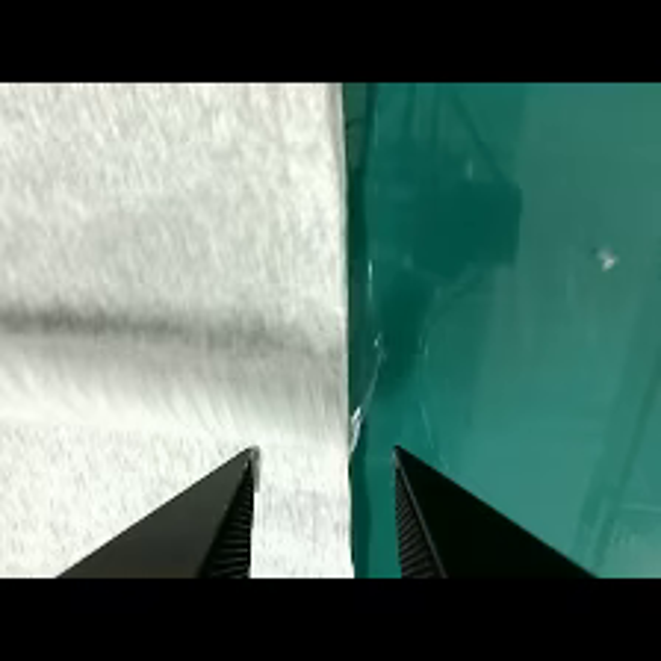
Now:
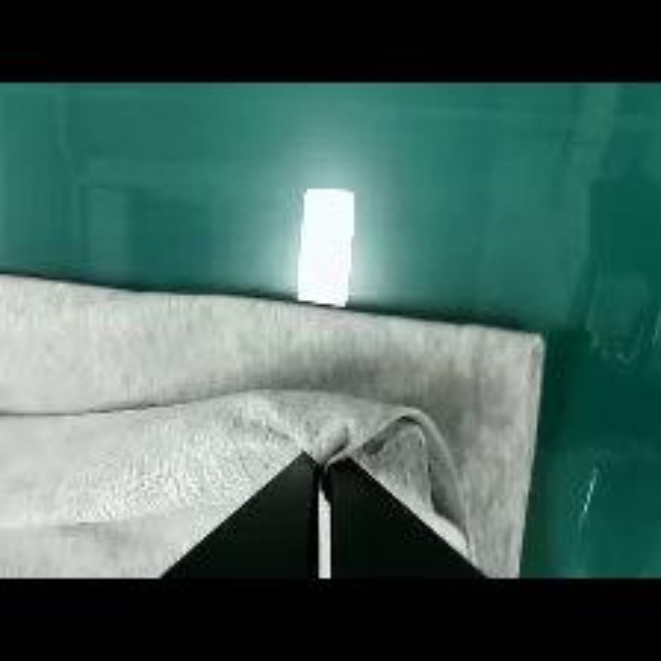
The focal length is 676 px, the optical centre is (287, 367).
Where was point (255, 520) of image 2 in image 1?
on the gripper
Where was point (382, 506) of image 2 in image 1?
on the gripper
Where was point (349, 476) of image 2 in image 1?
on the gripper
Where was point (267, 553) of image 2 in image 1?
on the gripper
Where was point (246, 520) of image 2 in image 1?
on the gripper
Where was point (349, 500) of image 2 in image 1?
on the gripper
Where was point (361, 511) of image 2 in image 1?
on the gripper
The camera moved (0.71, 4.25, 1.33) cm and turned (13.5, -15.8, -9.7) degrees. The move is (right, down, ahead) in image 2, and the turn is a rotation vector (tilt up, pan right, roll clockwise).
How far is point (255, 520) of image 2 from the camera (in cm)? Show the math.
In image 1: it moves with the camera, so can't triangulate
Estimated depth ≈ 12.4 cm
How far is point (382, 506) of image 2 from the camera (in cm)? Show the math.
In image 1: it moves with the camera, so can't triangulate
Estimated depth ≈ 12.9 cm
